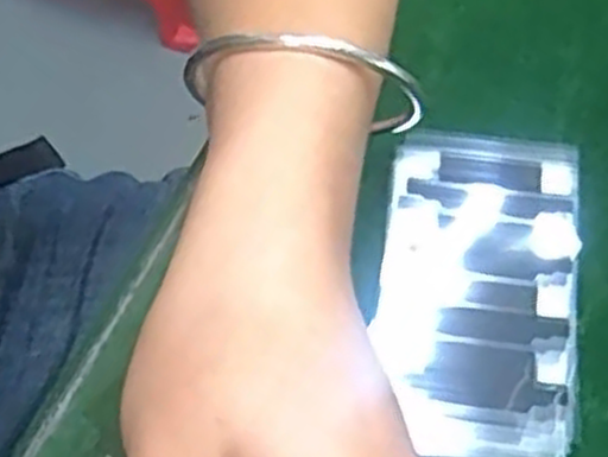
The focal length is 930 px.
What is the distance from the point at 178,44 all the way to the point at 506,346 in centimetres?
96.2

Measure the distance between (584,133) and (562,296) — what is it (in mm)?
61

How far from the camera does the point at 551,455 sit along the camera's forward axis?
0.269 metres

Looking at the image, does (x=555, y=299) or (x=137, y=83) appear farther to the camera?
(x=137, y=83)

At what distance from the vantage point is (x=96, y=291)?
52.2 cm

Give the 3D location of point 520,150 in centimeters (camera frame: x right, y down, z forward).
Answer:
(7.0, -2.5, 31.2)

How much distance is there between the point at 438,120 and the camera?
0.317 meters

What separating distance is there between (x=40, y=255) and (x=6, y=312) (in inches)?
1.68

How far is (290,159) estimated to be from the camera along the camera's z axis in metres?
0.222

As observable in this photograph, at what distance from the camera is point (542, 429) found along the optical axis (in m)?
0.271

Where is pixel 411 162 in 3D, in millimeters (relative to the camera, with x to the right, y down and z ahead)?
(34, -21, 308)

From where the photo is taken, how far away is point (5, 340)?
1.583ft

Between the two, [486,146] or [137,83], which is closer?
[486,146]

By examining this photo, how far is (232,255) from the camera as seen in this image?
0.654 feet

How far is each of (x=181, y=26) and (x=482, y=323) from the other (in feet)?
3.120

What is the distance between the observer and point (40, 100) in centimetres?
120.0

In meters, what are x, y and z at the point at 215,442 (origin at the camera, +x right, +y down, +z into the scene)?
(-0.017, 0.040, 0.171)

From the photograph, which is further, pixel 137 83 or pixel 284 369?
pixel 137 83

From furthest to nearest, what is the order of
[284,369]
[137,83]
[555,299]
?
[137,83], [555,299], [284,369]

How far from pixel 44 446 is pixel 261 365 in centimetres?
11.3

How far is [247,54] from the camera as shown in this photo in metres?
0.239

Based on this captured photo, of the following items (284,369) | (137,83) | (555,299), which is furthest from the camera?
(137,83)

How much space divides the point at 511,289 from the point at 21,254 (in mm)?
313
